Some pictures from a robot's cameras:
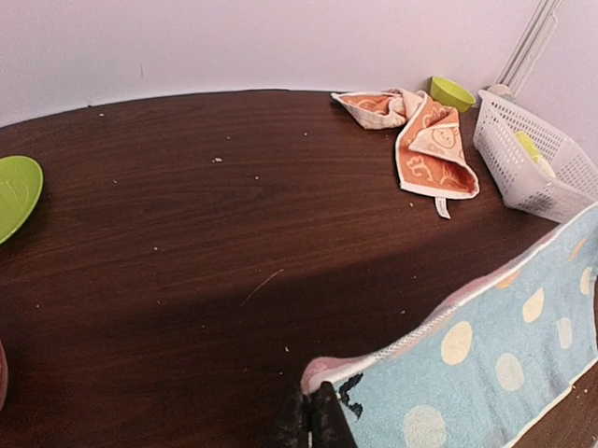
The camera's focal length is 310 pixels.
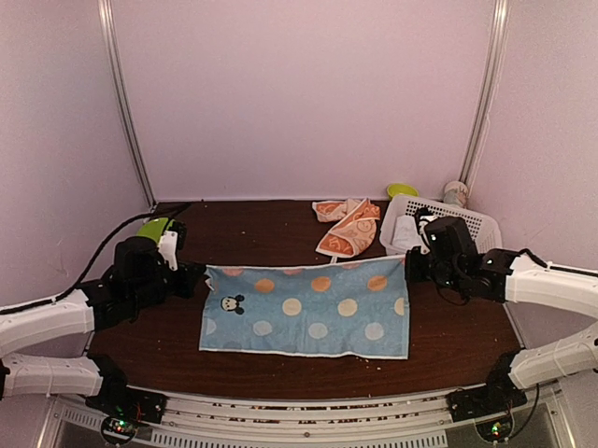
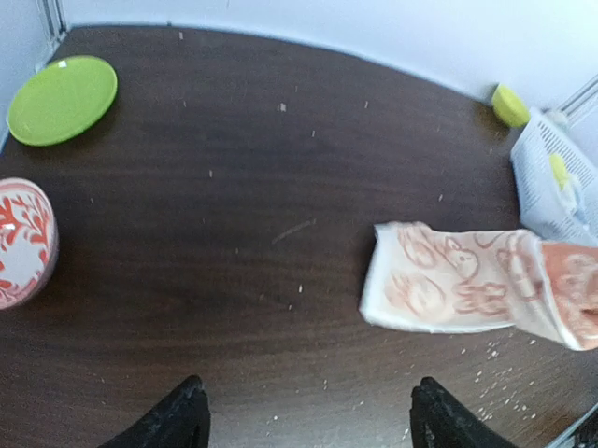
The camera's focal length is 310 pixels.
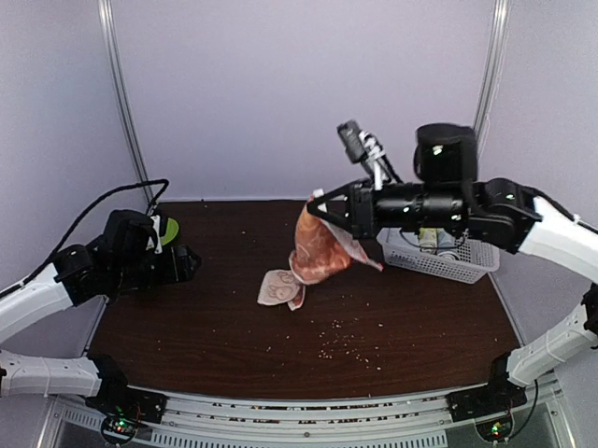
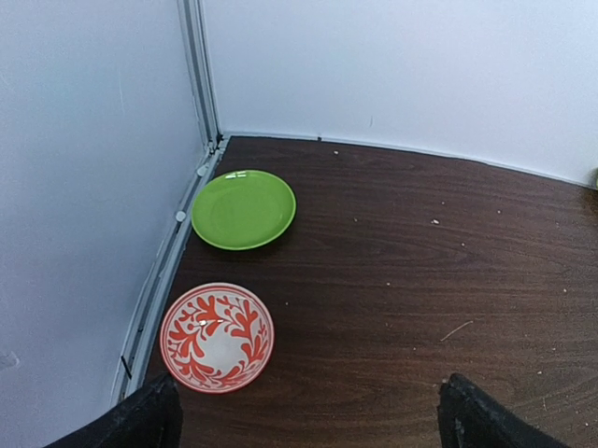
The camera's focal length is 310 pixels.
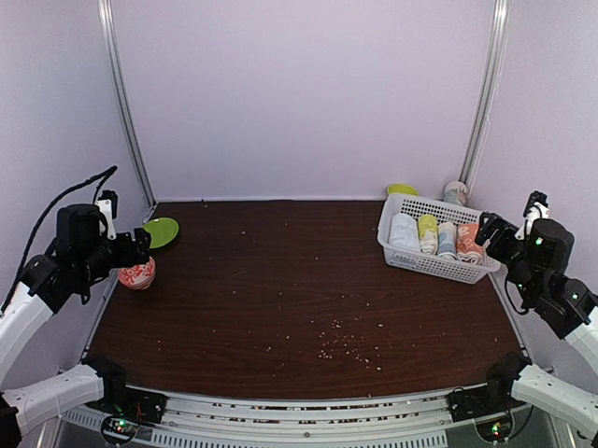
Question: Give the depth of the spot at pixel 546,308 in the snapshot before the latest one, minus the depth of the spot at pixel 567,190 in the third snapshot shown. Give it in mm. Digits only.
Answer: -119

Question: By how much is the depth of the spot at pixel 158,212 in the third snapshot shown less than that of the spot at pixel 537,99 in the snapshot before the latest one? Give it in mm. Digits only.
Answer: 165

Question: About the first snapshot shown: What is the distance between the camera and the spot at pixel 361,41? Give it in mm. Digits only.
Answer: 509

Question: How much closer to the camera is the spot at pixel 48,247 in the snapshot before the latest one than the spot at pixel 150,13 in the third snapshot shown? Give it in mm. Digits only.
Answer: 166

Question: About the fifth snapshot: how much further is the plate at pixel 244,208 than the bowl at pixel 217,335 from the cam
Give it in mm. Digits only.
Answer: 126

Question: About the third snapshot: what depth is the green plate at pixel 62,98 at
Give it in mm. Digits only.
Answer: 282

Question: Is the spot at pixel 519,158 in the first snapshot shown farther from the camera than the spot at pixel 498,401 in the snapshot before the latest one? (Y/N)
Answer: Y.

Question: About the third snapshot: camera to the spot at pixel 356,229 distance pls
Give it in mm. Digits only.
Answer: 352

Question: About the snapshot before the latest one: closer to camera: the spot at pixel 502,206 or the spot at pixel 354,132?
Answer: spot at pixel 502,206

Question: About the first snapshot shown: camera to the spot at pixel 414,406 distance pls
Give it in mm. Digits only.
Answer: 229

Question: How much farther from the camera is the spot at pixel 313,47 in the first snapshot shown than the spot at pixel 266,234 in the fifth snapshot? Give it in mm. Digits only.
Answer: 70

